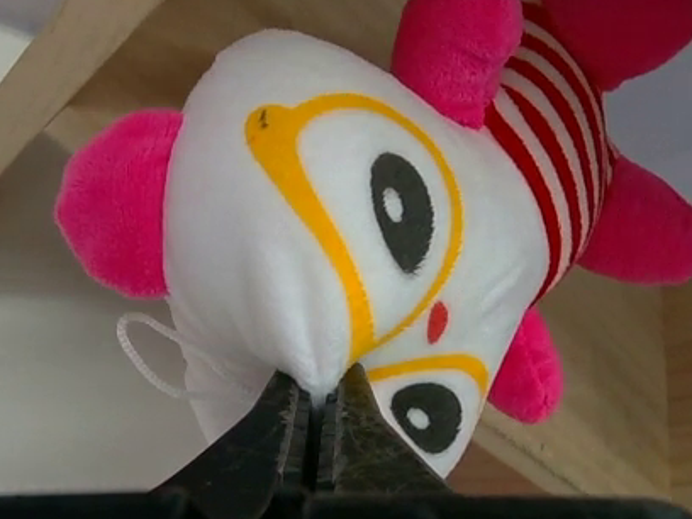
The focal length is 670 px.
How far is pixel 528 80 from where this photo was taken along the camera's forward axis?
181 mm

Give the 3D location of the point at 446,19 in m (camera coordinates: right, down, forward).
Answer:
(0.023, -0.055, 0.154)

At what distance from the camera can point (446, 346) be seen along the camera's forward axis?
15.4cm

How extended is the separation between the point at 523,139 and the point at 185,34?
108 mm

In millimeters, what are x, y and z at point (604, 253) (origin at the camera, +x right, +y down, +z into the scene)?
(87, -2, 222)

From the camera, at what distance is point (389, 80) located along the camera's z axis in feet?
0.501

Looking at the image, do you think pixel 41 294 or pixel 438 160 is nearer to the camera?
pixel 438 160

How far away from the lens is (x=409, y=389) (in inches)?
5.98

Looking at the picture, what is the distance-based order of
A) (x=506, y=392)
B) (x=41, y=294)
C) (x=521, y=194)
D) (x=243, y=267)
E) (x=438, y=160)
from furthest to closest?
(x=41, y=294)
(x=506, y=392)
(x=521, y=194)
(x=438, y=160)
(x=243, y=267)

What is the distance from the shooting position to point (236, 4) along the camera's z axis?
22.8 cm

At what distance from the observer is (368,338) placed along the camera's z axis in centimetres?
13.0

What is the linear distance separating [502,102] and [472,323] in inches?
2.33

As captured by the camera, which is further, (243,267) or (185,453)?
(185,453)

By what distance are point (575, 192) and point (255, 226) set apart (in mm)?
102

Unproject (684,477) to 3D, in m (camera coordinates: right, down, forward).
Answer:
(0.194, 0.125, 0.369)

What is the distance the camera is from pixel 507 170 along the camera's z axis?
0.165 metres

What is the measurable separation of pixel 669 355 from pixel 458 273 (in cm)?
33.1

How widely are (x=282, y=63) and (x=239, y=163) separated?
0.026 m

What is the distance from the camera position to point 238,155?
12.8cm

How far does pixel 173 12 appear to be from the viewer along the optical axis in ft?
0.677

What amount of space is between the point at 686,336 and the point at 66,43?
40.0 cm

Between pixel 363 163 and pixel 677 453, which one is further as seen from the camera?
pixel 677 453

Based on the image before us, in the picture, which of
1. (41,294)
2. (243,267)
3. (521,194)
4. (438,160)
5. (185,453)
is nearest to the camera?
(243,267)
